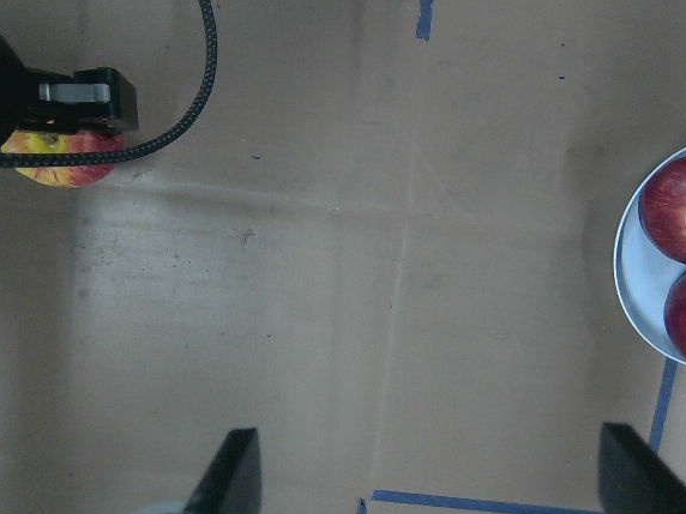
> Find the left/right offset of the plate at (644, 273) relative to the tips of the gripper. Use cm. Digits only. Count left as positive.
-19.3
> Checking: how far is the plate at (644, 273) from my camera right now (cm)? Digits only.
44.0
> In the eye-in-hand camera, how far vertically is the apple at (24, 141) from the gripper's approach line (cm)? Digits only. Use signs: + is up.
10.2
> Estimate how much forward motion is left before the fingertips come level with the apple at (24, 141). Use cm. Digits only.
20.9
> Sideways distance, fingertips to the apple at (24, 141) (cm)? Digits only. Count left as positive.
24.7
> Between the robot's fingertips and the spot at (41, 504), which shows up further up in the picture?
the robot's fingertips
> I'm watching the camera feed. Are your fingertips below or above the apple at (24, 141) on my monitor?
below
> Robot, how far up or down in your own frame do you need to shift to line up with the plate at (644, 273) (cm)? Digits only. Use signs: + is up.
0.4
